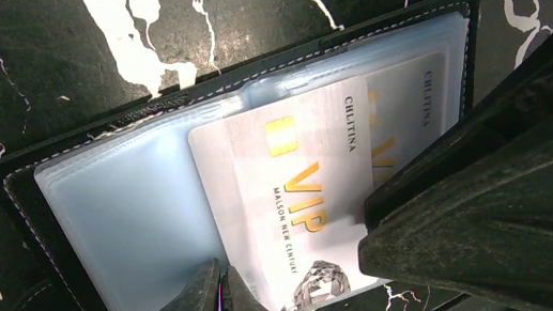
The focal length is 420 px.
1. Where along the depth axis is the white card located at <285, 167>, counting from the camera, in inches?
5.2 inches.
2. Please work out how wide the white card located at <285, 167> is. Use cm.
5.5 centimetres.
